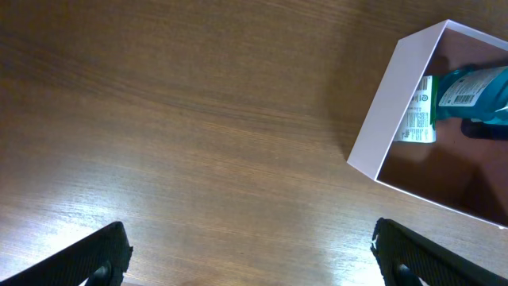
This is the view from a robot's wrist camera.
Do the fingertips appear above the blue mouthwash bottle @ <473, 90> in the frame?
No.
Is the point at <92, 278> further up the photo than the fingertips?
No.
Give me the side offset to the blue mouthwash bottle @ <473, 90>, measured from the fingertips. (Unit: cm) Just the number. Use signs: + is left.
-25.2
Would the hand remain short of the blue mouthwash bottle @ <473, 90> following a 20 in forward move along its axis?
No.
